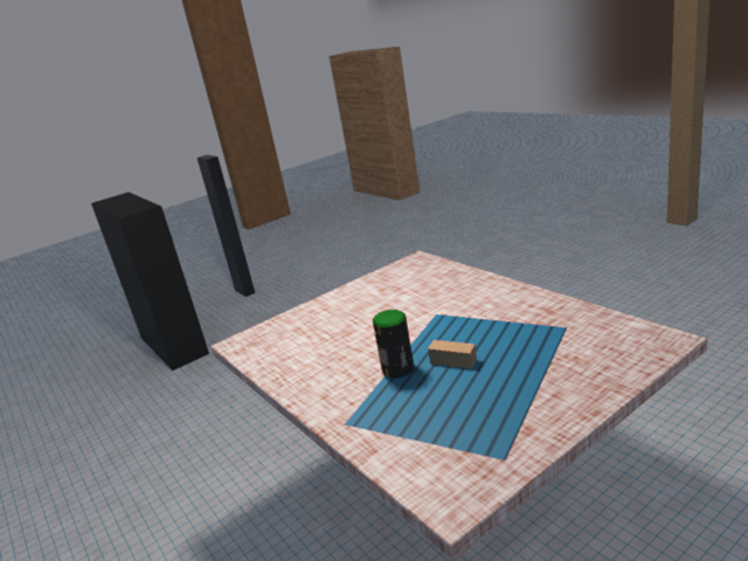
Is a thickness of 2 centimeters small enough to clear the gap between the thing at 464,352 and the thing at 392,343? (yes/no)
Yes.

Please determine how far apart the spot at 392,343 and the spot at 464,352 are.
Approximately 14 centimeters.

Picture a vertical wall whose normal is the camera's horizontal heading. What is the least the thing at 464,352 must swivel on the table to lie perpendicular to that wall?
Approximately 59 deg.

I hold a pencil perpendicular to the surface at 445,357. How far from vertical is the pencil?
Approximately 89 deg.

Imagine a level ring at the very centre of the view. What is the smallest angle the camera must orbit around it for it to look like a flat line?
Approximately 24 deg.

